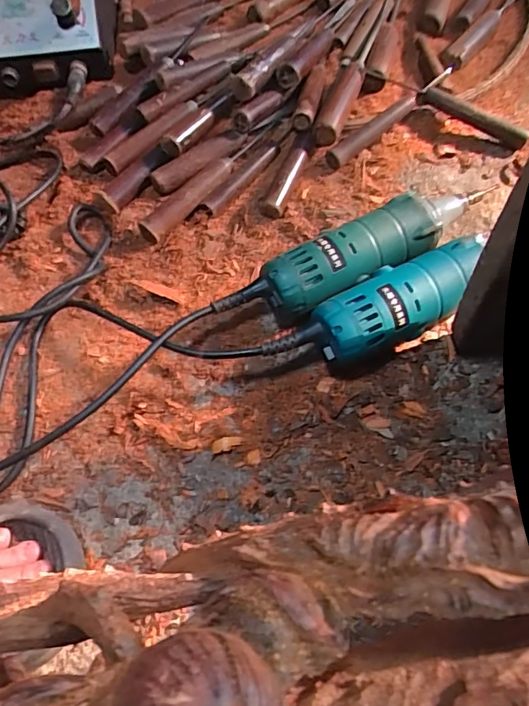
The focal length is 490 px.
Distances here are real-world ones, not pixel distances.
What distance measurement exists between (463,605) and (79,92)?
0.58 m

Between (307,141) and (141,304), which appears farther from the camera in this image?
(307,141)

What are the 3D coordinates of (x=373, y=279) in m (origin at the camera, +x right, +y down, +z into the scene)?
(0.085, -0.056, 0.378)

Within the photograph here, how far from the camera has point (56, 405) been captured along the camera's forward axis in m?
0.38

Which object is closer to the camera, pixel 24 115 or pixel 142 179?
pixel 142 179

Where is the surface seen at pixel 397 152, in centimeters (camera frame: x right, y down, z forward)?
(13.6, -20.6, 50.2)

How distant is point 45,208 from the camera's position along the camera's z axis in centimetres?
47.6

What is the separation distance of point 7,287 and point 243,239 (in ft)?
0.71

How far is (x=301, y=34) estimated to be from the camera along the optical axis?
552 mm

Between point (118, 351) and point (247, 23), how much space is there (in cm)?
45.1

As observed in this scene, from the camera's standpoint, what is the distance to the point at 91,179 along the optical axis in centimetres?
48.7

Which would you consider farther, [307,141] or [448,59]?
[448,59]

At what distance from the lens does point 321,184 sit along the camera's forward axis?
48.1 cm

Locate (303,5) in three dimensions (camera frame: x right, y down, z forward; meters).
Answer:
(0.050, -0.442, 0.623)

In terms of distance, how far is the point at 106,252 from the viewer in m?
0.45

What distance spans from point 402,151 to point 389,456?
322 mm

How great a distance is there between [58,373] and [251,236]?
0.21 metres

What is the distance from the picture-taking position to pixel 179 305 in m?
0.41

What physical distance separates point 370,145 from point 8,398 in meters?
0.41

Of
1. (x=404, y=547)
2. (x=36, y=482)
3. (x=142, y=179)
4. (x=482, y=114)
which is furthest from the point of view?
(x=482, y=114)

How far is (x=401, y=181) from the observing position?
485 mm

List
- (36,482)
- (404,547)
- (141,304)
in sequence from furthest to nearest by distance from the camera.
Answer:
(141,304) > (36,482) > (404,547)

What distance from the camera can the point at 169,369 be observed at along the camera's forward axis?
393mm
